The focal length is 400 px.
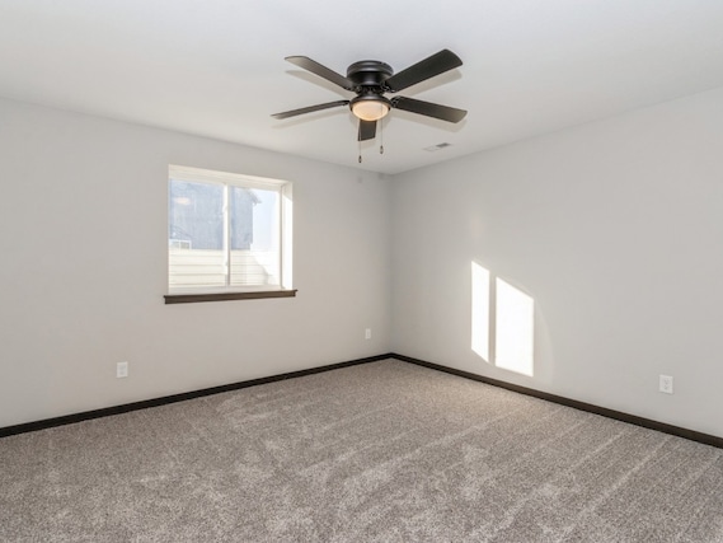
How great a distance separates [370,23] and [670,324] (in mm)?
2858

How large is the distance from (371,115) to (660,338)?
2630 mm

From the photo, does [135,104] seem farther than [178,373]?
No

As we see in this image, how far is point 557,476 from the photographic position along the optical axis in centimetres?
227

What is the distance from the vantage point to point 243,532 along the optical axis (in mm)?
1838

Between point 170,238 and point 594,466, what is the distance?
3720 millimetres

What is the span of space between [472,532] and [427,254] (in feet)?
10.7

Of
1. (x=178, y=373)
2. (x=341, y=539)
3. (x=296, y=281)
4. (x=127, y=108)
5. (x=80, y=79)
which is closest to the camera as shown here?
(x=341, y=539)

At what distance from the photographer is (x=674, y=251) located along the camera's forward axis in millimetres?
2822

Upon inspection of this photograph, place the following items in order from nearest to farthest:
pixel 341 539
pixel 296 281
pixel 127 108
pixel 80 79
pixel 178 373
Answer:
pixel 341 539
pixel 80 79
pixel 127 108
pixel 178 373
pixel 296 281

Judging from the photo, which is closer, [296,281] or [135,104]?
[135,104]

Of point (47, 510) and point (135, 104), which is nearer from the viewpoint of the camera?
point (47, 510)

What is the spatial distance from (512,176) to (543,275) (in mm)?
1006

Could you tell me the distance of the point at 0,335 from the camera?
289 centimetres

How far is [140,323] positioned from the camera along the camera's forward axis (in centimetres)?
344

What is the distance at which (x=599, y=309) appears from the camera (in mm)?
3240

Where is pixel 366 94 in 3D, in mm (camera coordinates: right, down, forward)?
(29, -945, 2138)

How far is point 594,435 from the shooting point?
9.24 ft

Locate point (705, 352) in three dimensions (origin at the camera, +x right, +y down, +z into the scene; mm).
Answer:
(2361, 557, 2691)

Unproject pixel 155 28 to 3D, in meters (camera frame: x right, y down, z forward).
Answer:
(-1.04, -1.22, 2.04)

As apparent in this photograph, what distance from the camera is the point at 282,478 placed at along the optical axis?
7.50 ft

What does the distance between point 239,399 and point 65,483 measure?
58.4 inches

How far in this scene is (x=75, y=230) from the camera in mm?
3139
